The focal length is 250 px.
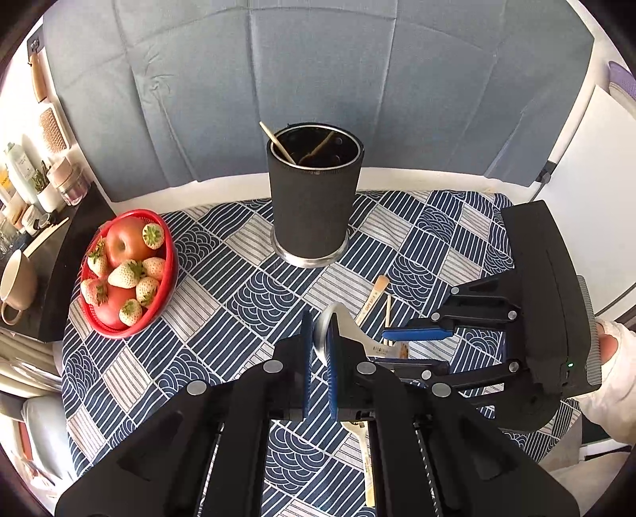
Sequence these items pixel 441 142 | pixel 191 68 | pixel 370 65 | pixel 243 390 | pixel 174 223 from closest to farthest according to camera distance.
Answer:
pixel 243 390 < pixel 191 68 < pixel 370 65 < pixel 174 223 < pixel 441 142

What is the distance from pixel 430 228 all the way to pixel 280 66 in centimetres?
36.0

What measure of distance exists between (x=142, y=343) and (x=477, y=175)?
0.768 m

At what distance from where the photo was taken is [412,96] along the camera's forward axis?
32.6cm

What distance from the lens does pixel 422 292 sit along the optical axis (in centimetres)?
33.3

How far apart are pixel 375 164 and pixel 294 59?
0.266 meters

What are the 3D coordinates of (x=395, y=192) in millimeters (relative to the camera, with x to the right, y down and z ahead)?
(152, -128, 443)

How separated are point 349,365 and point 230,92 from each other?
1.261 feet

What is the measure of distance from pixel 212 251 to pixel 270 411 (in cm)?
32.1

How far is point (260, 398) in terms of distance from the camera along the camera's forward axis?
6.2 centimetres

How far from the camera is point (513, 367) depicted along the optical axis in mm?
104

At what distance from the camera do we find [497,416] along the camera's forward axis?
0.300 ft

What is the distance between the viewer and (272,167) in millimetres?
240

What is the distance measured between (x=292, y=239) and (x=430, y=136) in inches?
13.63

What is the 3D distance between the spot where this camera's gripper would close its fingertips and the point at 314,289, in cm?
19.7

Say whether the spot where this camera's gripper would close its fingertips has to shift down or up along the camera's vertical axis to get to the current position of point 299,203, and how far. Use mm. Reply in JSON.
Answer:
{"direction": "up", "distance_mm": 94}

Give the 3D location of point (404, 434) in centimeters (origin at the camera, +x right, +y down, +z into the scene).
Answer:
(2.2, 4.4, 4.7)

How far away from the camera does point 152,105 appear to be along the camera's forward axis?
0.269 meters

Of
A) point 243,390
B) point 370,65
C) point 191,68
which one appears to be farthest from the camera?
point 370,65

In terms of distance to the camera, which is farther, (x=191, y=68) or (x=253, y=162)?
(x=253, y=162)

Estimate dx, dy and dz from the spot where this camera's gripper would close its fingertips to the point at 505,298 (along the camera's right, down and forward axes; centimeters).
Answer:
(13.8, -0.6, 0.7)

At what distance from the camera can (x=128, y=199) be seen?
1.356ft

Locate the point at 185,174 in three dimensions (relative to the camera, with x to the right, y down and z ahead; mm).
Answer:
(-254, -163, 408)

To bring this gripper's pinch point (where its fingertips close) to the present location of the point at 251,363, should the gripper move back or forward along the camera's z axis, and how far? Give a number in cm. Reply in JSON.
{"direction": "forward", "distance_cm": 13.6}

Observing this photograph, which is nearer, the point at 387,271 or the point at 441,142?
the point at 387,271

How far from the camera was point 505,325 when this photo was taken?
12.9 centimetres

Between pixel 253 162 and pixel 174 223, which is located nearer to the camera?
pixel 174 223
